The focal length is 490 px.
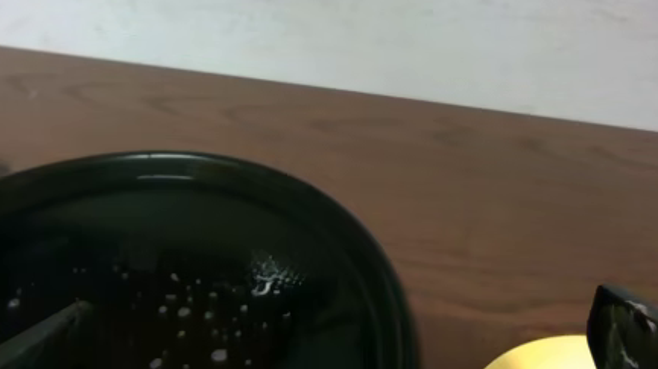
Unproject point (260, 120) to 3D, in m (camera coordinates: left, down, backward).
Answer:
(0.073, -0.069, -0.526)

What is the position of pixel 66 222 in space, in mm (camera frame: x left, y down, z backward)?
(198, 28, -372)

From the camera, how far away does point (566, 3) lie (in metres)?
0.505

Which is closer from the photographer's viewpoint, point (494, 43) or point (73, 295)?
point (73, 295)

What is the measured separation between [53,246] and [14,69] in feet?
1.265

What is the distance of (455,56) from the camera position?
1.823ft

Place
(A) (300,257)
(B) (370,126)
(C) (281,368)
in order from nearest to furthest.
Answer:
(C) (281,368) → (A) (300,257) → (B) (370,126)

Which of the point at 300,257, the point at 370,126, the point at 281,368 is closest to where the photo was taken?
the point at 281,368

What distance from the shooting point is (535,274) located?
352 millimetres

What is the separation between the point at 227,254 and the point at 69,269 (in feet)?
0.341

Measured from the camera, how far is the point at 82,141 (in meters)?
0.474

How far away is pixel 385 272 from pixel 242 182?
0.485 ft

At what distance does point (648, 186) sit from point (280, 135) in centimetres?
35.4

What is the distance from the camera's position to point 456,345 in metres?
0.300

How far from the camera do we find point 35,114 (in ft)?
1.697

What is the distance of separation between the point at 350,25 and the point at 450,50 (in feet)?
0.390

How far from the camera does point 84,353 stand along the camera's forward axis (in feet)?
0.302

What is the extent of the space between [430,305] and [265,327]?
10.7 centimetres

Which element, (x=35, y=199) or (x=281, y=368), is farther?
(x=35, y=199)

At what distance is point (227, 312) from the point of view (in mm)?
308

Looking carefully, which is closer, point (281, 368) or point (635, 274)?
point (281, 368)

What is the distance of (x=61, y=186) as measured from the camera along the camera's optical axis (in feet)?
1.296

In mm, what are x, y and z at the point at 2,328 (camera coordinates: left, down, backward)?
(190, 83, -290)
